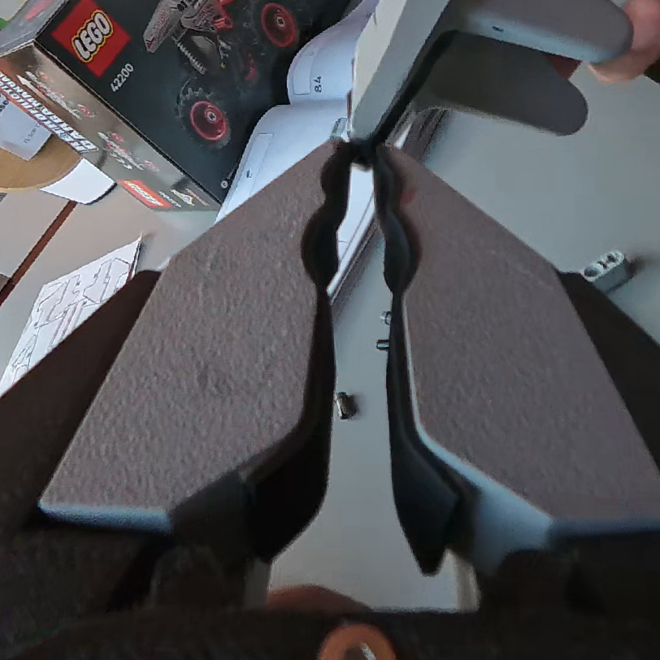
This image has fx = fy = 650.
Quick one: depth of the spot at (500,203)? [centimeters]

26.6 cm.

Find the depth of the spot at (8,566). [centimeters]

6.7 cm, roughly.

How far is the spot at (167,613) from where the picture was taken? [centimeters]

Somewhere near 5.9 cm.

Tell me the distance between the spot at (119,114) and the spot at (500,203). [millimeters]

Roughly 203 mm.

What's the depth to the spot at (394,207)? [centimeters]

About 11.0 cm from the camera.

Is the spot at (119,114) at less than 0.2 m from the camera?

No

